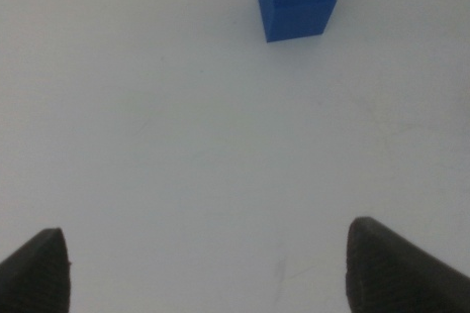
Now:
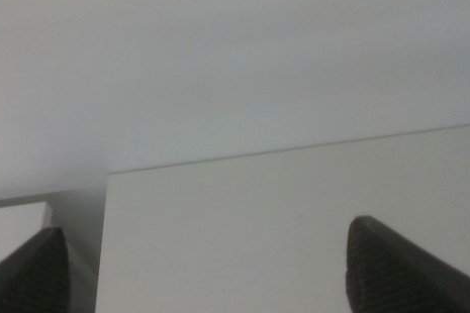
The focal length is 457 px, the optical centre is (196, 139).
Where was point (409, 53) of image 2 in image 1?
out of view
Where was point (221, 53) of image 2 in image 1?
out of view
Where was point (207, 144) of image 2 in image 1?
out of view
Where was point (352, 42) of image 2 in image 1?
out of view
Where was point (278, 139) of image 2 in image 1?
out of view
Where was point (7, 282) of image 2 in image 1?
on the gripper
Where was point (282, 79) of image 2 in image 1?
out of view
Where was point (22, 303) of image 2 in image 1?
on the gripper
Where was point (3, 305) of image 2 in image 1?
on the gripper
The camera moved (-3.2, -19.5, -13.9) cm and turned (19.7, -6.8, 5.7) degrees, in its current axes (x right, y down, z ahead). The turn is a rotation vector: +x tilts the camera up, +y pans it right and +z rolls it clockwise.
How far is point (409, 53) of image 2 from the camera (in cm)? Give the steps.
In image 1: out of view, so can't triangulate
Depth by eye: about 57.0 cm
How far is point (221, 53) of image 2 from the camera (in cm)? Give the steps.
In image 1: out of view, so can't triangulate
Depth by eye: about 55.1 cm
